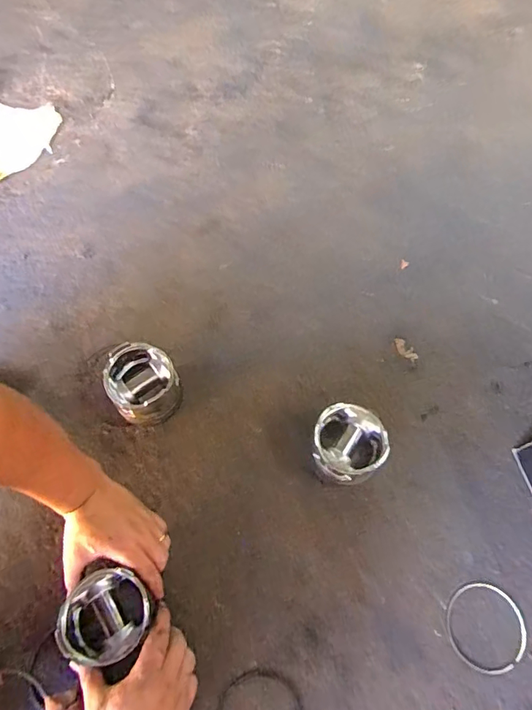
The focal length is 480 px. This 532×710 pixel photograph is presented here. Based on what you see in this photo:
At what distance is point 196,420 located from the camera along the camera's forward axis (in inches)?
27.27

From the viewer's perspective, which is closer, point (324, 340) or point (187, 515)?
point (187, 515)

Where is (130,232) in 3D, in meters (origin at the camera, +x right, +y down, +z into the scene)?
(-0.236, -0.213, 0.831)

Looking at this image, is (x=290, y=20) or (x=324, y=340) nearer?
(x=324, y=340)

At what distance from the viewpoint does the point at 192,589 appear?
59.9cm

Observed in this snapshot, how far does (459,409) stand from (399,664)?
0.349 meters

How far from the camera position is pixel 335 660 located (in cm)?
56.6

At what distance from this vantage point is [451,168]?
92.7 cm

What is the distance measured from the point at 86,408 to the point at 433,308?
22.36 inches

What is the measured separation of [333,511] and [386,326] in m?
0.305

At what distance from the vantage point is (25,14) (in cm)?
107.0

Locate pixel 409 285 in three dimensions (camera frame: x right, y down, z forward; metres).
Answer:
(0.242, -0.118, 0.809)

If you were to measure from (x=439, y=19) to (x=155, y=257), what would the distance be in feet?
3.037

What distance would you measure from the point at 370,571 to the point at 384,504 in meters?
0.088

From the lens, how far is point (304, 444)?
2.244 ft

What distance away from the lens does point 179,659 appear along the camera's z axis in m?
0.519

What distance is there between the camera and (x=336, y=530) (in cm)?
63.6

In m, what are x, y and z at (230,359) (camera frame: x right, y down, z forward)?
(-0.055, 0.007, 0.734)

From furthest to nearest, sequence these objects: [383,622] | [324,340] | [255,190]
[255,190] → [324,340] → [383,622]

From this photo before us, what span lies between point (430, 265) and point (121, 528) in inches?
25.08

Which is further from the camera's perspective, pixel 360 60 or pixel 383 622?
pixel 360 60

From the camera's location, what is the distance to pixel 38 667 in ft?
1.784

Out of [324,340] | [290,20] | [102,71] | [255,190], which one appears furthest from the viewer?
[290,20]
